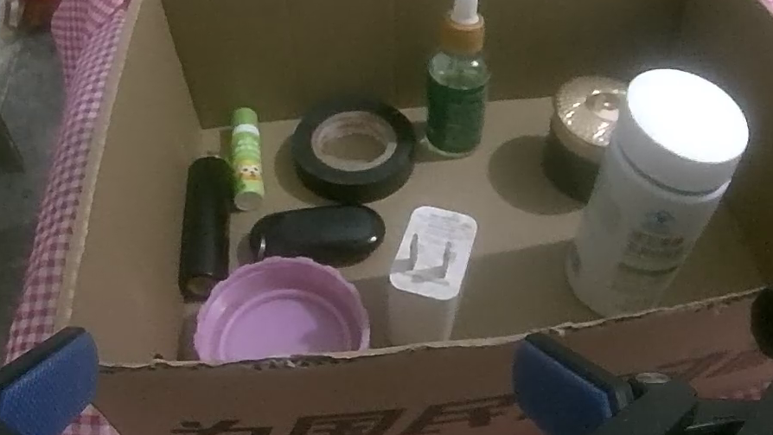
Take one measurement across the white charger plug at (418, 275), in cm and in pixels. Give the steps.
Physical span ≈ 2.9 cm
Endpoints: (389, 269), (463, 286)
Span in the image = √((463 - 389)² + (286 - 269)²) = 76 px
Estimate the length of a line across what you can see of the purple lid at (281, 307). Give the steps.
Physical span ≈ 7.0 cm
Endpoints: (196, 314), (362, 302)
Span in the image = √((362 - 196)² + (314 - 302)²) = 166 px
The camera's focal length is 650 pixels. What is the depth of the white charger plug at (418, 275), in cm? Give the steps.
Depth = focal length · physical span / span in the image = 650 · 2.9 / 76 = 24.8 cm
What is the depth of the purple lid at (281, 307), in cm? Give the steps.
Depth = focal length · physical span / span in the image = 650 · 7.0 / 166 = 27.4 cm
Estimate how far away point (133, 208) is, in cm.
24.2
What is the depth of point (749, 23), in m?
0.261
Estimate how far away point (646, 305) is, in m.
0.254
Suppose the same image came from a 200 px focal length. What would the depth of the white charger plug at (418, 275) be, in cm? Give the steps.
Depth = focal length · physical span / span in the image = 200 · 2.9 / 76 = 7.6 cm
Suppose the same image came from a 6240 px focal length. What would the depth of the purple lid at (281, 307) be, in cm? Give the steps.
Depth = focal length · physical span / span in the image = 6240 · 7.0 / 166 = 263.1 cm
